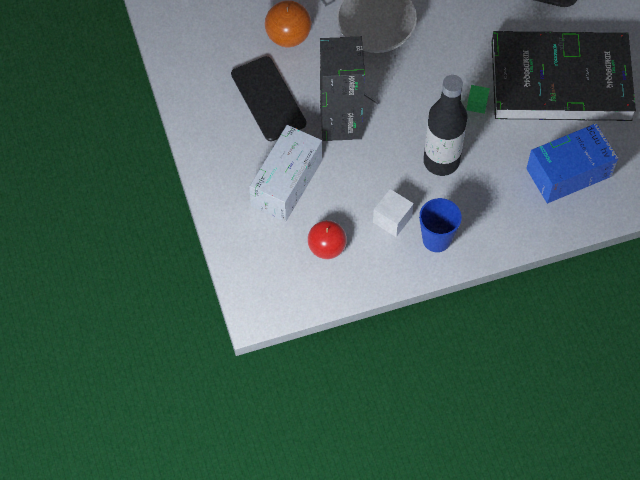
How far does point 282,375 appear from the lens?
3.035m

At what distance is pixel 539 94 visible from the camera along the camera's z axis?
2.426 meters

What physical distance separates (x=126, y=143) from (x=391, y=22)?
0.956 m

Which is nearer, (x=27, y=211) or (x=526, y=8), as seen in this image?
(x=526, y=8)

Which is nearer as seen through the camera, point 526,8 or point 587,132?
point 587,132

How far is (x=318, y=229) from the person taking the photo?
228.7 centimetres

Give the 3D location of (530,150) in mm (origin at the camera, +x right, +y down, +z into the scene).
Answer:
(345, -147, 2413)

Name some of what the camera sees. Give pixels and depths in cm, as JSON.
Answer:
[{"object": "box", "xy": [286, 173], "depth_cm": 231.6}]

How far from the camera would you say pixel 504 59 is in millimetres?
2456

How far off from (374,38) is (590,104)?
383mm

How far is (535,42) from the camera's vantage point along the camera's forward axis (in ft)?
8.109

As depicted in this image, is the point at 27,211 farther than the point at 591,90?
Yes

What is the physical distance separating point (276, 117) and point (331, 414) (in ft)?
2.624

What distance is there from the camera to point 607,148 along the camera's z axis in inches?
92.16

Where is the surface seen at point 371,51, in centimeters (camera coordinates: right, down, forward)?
(8.6, -31.5, 245.7)

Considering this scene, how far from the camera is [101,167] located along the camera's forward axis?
10.684ft

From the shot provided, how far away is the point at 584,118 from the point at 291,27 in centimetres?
50.9

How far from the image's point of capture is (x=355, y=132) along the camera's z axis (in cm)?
240.1
